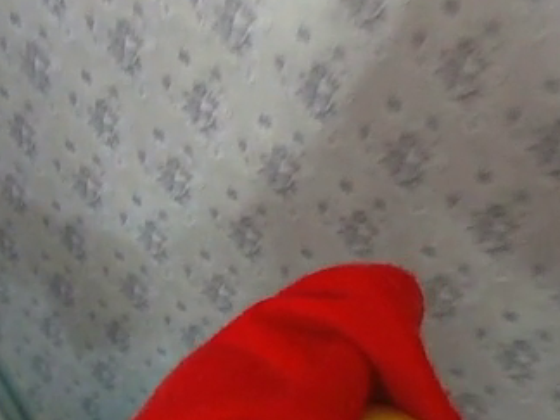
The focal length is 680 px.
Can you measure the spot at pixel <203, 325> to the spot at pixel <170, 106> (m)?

Straight line: 0.251 metres.

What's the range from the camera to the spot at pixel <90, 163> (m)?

Depth: 0.687 metres.

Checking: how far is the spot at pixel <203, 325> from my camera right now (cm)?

73.1 centimetres.

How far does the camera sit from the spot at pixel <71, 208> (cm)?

The spot at pixel <71, 208> sits about 73.5 centimetres away.

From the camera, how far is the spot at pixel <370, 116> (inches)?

Depth: 20.3 inches.

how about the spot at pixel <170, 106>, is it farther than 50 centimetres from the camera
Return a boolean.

True

